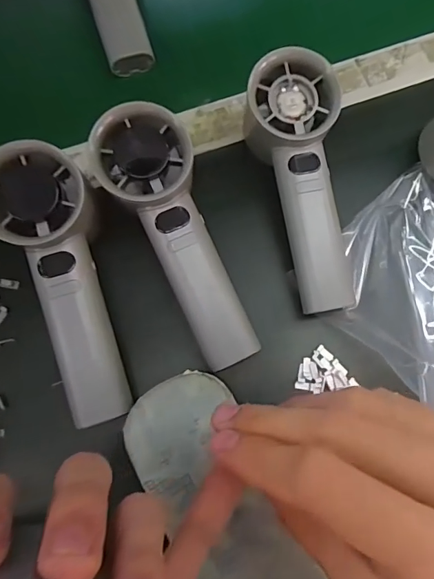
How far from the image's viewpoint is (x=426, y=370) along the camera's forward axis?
9.17 inches

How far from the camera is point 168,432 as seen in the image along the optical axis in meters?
0.23

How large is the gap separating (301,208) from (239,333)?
0.284ft

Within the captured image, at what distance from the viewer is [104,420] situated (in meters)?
0.25

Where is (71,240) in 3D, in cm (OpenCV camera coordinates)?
(-8.1, -2.8, 25.2)

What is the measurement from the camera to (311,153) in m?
0.26

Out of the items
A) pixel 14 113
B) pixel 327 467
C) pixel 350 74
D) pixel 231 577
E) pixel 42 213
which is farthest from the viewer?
pixel 14 113

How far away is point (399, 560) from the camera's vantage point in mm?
106

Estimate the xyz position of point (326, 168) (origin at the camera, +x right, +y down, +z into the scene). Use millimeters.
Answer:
(70, -78, 267)

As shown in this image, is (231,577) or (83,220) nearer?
(231,577)

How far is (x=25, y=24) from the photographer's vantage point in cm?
82.8

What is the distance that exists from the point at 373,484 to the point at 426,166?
0.25 metres

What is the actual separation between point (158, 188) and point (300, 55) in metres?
0.12

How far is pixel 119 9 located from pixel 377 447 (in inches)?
13.52

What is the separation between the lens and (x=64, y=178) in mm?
252

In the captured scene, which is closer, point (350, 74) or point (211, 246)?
point (211, 246)

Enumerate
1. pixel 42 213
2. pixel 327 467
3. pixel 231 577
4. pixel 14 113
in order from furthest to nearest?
pixel 14 113, pixel 42 213, pixel 231 577, pixel 327 467

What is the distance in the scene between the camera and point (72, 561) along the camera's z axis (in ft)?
0.36

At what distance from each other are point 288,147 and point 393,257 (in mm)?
99

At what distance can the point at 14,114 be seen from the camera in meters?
0.78

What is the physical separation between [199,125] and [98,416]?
0.21 meters

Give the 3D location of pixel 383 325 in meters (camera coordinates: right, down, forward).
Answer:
(0.103, 0.022, 0.259)

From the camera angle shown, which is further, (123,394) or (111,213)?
(111,213)
